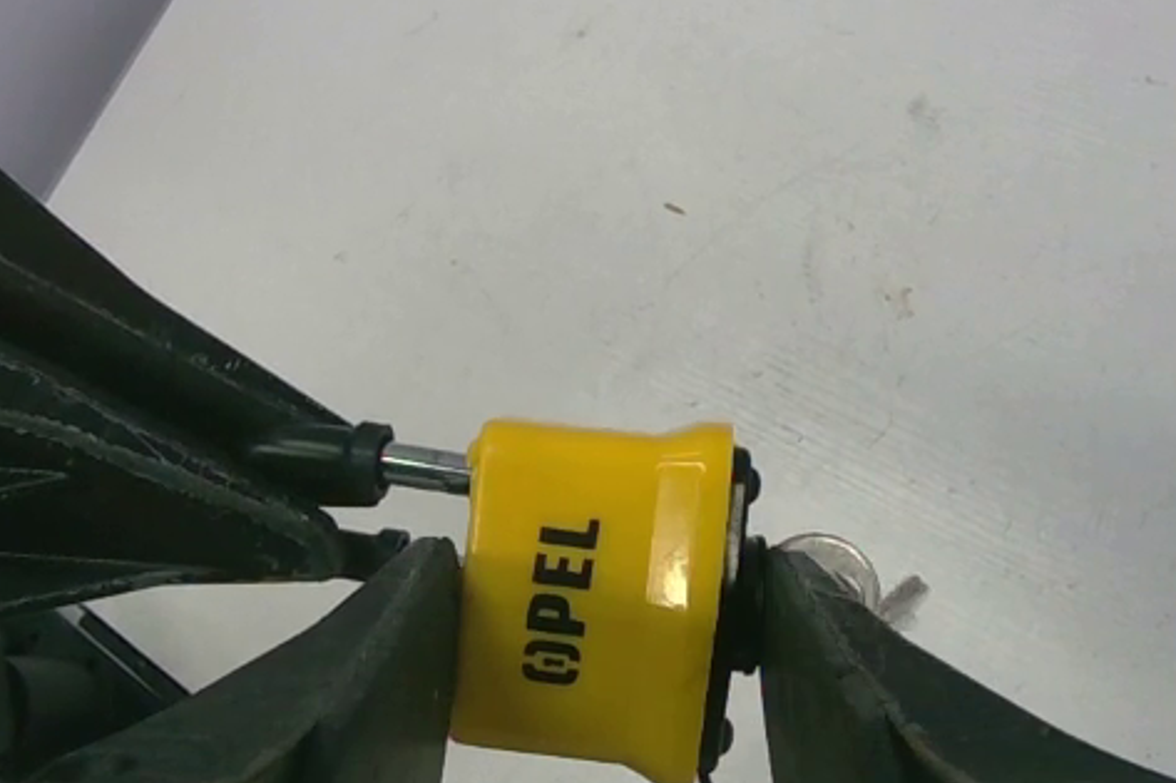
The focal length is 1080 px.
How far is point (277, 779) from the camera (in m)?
0.07
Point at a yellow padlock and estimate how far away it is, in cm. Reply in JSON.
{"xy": [595, 505], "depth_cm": 13.7}
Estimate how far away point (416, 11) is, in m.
0.64
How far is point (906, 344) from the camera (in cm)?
49.9
